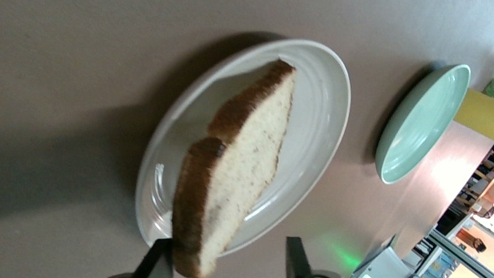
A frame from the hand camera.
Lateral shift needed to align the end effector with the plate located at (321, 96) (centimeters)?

Best guess: 7.1 cm to the right.

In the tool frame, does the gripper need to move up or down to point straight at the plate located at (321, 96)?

You'd move up.

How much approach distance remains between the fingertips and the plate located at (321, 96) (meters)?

0.124 m in the pointing direction.

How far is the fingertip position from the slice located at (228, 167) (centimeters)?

About 4.4 cm from the slice located at (228, 167).

